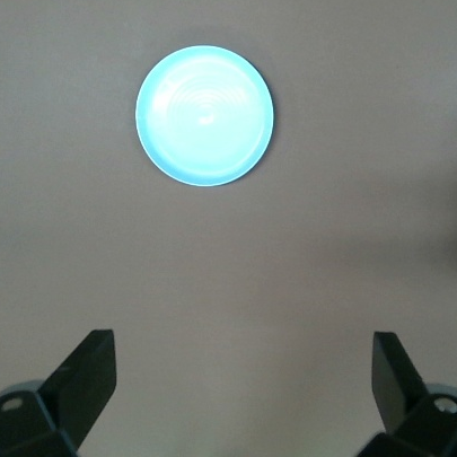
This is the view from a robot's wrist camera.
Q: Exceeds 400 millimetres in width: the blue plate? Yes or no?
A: No.
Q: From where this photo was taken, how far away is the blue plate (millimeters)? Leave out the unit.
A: 592
